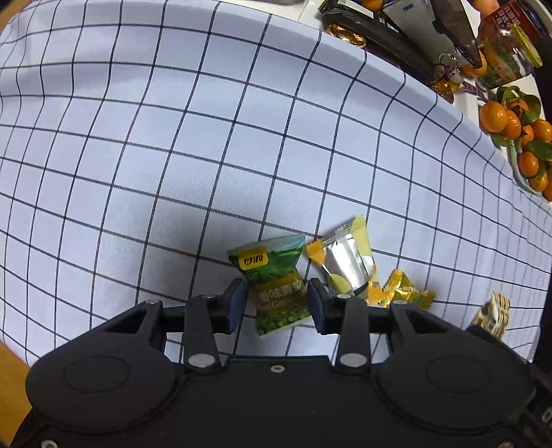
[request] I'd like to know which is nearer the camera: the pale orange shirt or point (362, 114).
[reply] I'd need a view that shows the pale orange shirt, and this one doesn't.
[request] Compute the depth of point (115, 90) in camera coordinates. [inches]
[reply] Roughly 6.5 in from the viewpoint.
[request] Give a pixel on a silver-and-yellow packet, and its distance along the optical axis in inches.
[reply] (348, 258), 7.2 in
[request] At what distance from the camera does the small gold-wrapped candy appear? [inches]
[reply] The small gold-wrapped candy sits about 7.7 in away.
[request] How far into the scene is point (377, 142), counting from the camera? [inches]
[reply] 8.2 in.
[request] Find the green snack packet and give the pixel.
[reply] (276, 282)
